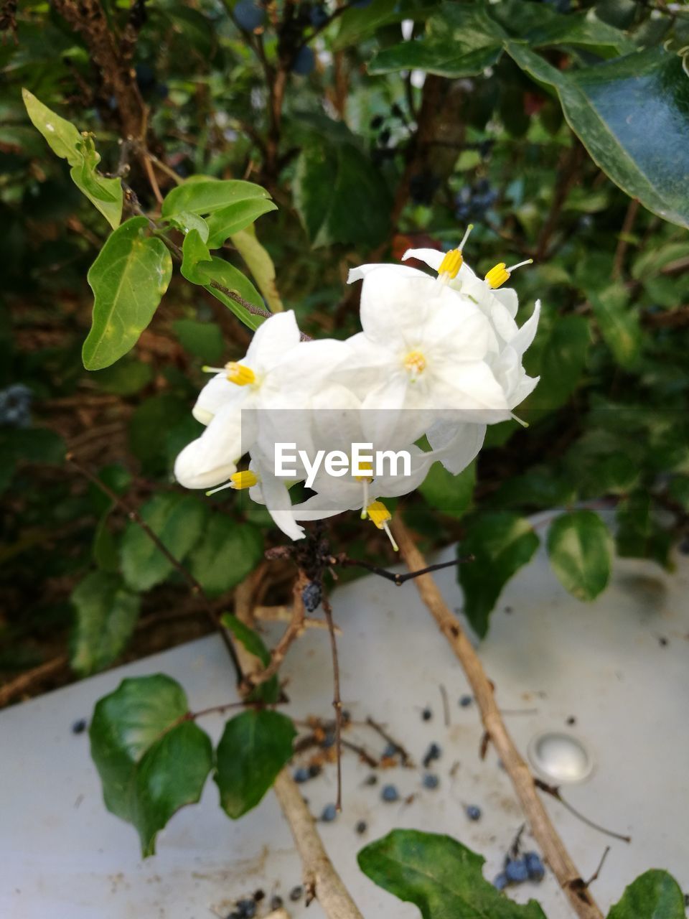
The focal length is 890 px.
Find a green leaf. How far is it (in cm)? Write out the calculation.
Position in the image: (148, 752)
Edge pixels: (143, 678), (153, 852)
Size in pixels = √((153 − 143)² + (852 − 678)²) = 174 px
Actual size ≈ 4.7 cm
Distance from the camera = focal length × actual size / size in pixels = 890 × 4.7 / 174 = 24.0 cm
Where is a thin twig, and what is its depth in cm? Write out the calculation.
Position in the image: (163, 551)
Edge pixels: (72, 453), (241, 673)
Size in pixels = √((241 − 72)² + (673 − 453)²) = 277 px
Actual size ≈ 8.1 cm
Distance from the camera = focal length × actual size / size in pixels = 890 × 8.1 / 277 = 26.0 cm
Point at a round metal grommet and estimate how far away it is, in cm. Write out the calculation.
Position in the image: (560, 757)
Edge pixels: (529, 742), (591, 770)
Size in pixels = √((591 − 529)² + (770 − 742)²) = 68 px
Actual size ≈ 2.1 cm
Distance from the camera = focal length × actual size / size in pixels = 890 × 2.1 / 68 = 27.5 cm
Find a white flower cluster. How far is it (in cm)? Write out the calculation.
Position in the image: (367, 390)
Edge pixels: (180, 482), (538, 305)
Size in pixels = √((538 − 180)² + (482 − 305)²) = 399 px
Actual size ≈ 6.9 cm
Distance from the camera = focal length × actual size / size in pixels = 890 × 6.9 / 399 = 15.4 cm
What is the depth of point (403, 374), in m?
0.15
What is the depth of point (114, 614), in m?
0.30
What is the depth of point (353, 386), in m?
0.15
